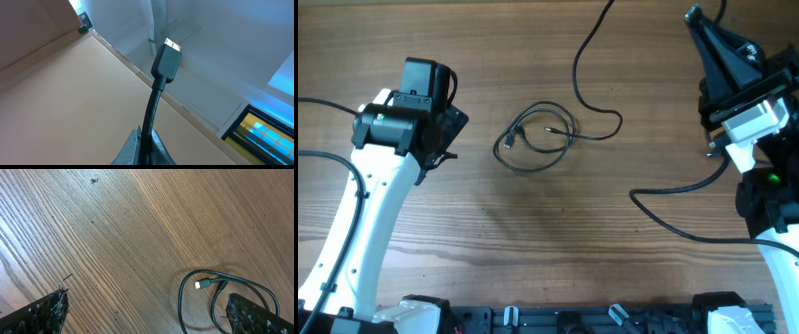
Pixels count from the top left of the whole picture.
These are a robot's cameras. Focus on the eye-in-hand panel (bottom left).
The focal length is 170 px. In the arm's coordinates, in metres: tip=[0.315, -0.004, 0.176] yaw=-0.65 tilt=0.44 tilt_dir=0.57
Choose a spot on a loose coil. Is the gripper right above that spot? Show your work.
Loose coil: pixel (180, 296)
Where the gripper would land: (131, 256)
Offset right in the picture ≈ 0.087 m
Offset up in the picture ≈ -0.073 m
Picture right, in the arm's axes = (cos(yaw), sin(yaw)) = (cos(-0.65), sin(-0.65)) = (0.796, -0.605)
Picture up, in the arm's axes = (-sin(yaw), cos(yaw)) = (0.605, 0.796)
Move = offset right · picture right + offset up · picture up = 0.087 · (0.796, -0.605) + (-0.073) · (0.605, 0.796) = (0.025, -0.111) m
New position = tip + move = (0.315, -0.004) + (0.025, -0.111) = (0.340, -0.115) m
Length of the move = √(0.025² + (-0.111)²) = 0.114 m
Lined up (within 0.02 m)? 0.114 ≥ 0.02, so no
